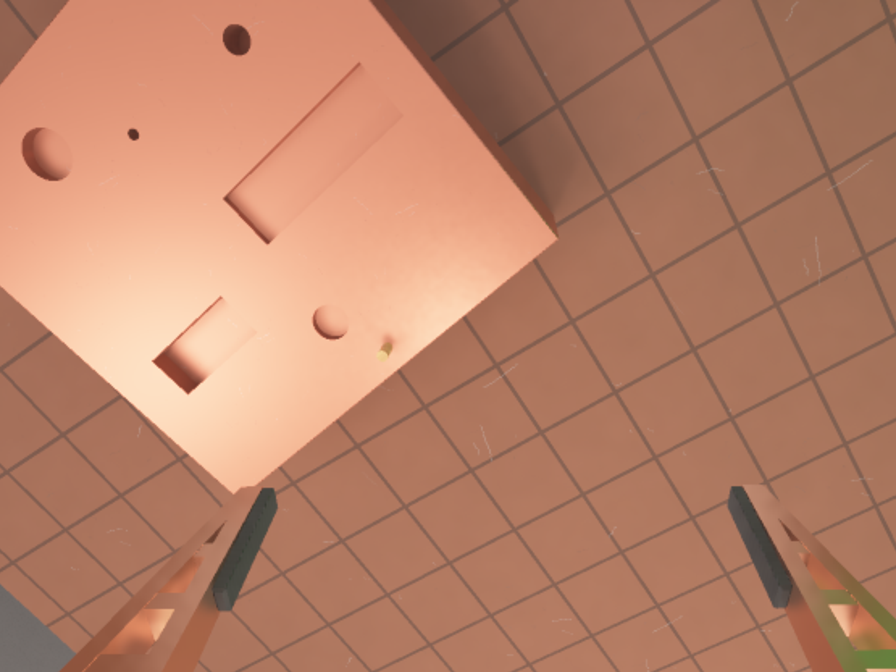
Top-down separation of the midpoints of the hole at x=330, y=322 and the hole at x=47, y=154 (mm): 128
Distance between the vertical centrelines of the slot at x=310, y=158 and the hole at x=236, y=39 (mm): 48
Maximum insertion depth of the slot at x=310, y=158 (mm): 5
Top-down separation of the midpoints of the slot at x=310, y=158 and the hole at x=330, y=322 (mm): 68
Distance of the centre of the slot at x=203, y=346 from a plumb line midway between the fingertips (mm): 144
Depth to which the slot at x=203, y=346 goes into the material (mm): 11
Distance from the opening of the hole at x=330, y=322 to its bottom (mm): 5
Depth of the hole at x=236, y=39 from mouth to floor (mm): 15
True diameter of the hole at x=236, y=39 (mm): 11
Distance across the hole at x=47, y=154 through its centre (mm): 21
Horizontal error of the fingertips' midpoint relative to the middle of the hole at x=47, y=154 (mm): 196
